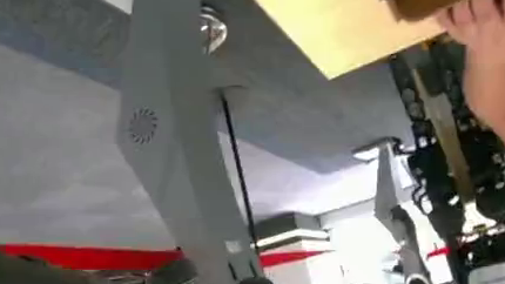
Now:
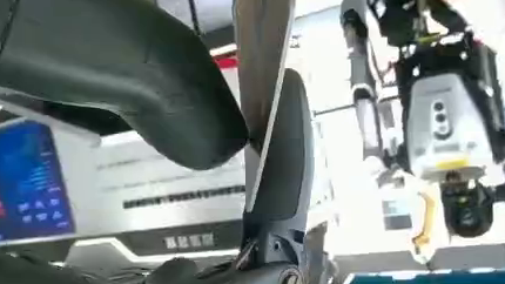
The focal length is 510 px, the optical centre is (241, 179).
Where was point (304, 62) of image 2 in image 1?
[336, 254]
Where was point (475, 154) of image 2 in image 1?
out of view
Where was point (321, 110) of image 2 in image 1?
out of view
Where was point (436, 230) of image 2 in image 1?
out of view
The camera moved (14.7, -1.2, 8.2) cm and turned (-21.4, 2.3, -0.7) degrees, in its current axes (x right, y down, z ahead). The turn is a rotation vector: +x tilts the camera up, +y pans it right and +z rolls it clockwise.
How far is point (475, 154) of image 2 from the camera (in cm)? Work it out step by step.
Same point in image 1: out of view, so can't triangulate
Depth by eye: about 170.2 cm
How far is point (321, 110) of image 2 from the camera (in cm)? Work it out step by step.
Same point in image 1: out of view, so can't triangulate
Depth by eye: about 600.2 cm
